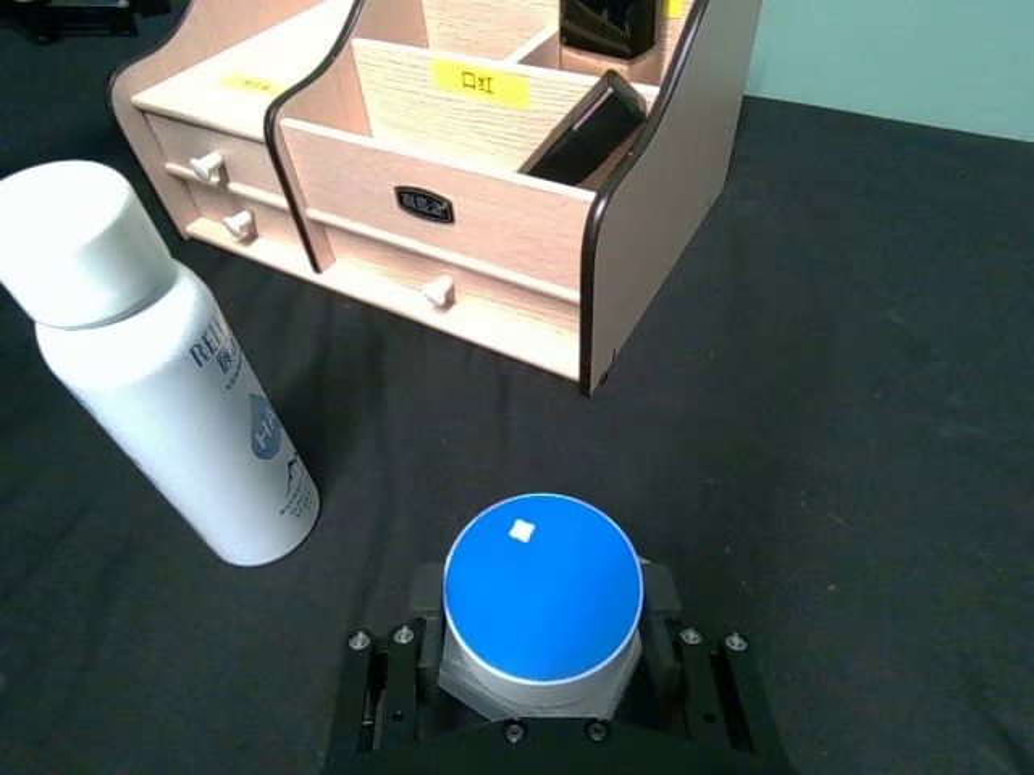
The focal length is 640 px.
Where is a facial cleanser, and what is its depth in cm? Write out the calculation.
Pixel: (178, 388)
Endpoints: (87, 409), (221, 309)
Size in the image = √((221 − 87)² + (409 − 309)²) = 167 px
Actual size ≈ 4.3 cm
Depth = focal length × actual size ÷ size in the image = 640 × 4.3 ÷ 167 = 16.5 cm
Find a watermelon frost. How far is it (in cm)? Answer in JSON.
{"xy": [542, 590], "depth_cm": 14.3}
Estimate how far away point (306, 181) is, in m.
0.305
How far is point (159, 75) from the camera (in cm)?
34.1
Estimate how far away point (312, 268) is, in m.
0.351
